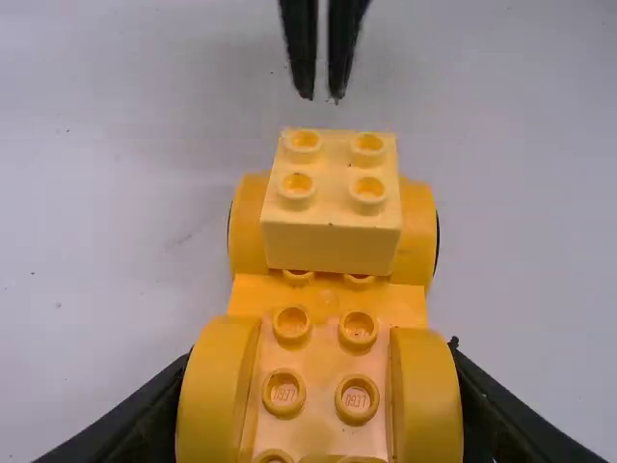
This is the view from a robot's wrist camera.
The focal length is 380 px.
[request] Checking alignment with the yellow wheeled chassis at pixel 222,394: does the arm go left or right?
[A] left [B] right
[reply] [A]
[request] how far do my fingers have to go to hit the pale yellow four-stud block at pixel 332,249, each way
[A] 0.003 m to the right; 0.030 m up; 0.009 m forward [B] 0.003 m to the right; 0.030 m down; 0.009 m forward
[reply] [A]
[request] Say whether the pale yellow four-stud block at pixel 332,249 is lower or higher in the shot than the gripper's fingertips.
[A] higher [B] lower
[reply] [A]
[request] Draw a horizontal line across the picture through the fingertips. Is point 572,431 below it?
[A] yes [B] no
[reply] [A]
